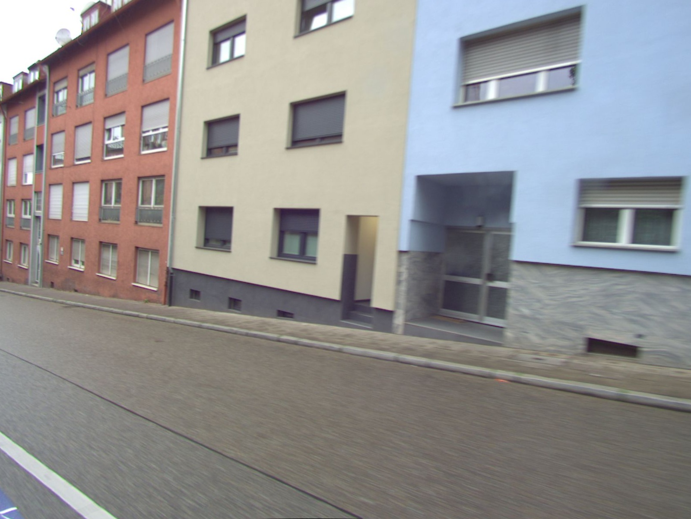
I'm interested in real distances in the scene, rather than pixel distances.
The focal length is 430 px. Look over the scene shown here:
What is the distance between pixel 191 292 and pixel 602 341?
1169 cm

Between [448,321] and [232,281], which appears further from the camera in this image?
[232,281]

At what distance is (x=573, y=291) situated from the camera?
23.9 ft

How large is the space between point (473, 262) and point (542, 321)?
2.59 meters

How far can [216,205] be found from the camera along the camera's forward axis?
515 inches

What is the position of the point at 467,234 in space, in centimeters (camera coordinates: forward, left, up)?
(1003, -276, 55)

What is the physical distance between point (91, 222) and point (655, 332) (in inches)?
825

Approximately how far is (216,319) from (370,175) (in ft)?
19.4

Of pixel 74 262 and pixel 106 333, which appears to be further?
pixel 74 262

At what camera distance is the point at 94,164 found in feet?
63.4

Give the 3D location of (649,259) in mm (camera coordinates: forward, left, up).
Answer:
(6659, -4438, -2)

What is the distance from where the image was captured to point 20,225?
1043 inches

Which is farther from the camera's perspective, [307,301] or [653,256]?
[307,301]

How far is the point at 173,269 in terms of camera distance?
1462 cm

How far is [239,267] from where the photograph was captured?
12.4 m

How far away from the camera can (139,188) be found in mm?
16841

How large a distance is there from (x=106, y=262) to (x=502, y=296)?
16.9m

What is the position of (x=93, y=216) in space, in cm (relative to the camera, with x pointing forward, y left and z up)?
(1927, 1175, 195)

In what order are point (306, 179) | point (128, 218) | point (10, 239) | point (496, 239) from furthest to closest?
point (10, 239) → point (128, 218) → point (306, 179) → point (496, 239)

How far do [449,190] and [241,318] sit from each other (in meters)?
6.54

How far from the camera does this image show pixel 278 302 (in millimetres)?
11511

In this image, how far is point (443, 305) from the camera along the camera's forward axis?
409 inches

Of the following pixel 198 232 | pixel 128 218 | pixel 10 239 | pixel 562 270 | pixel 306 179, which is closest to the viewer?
pixel 562 270
